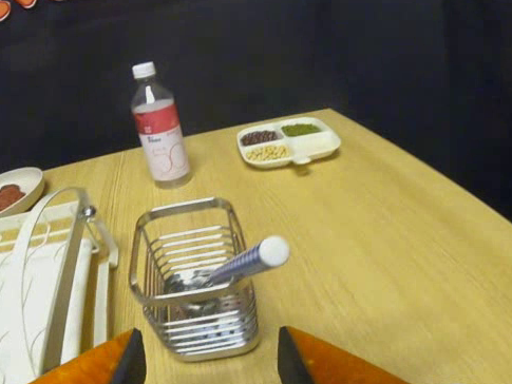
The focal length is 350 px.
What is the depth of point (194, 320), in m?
0.194
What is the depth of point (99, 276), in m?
0.306
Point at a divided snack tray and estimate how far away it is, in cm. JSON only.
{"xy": [316, 145], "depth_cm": 47.6}
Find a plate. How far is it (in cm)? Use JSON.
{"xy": [24, 176], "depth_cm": 58.4}
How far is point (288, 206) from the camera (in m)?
0.381
